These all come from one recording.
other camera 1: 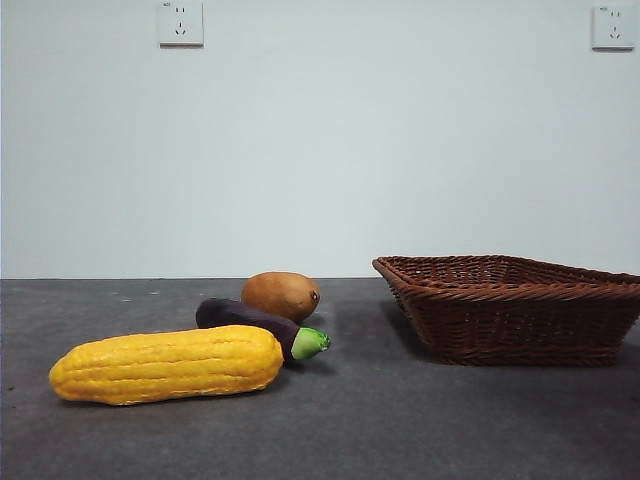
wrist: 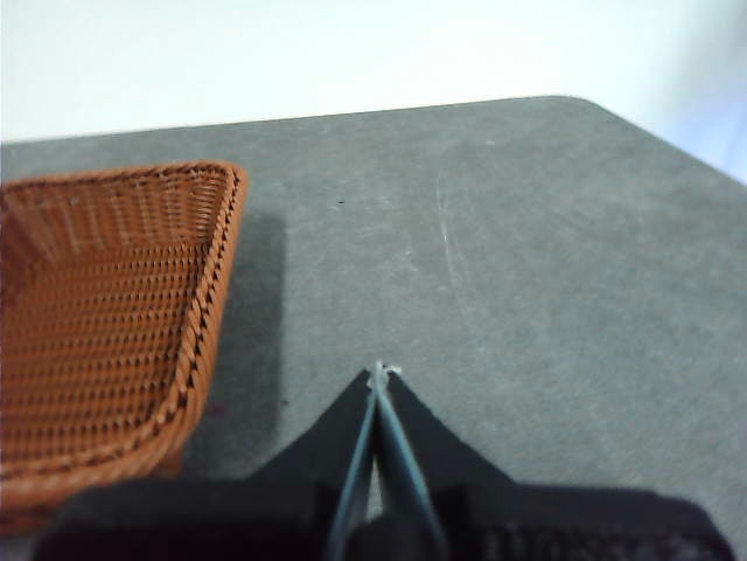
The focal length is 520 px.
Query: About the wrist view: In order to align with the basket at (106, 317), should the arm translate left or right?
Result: Easy: left.
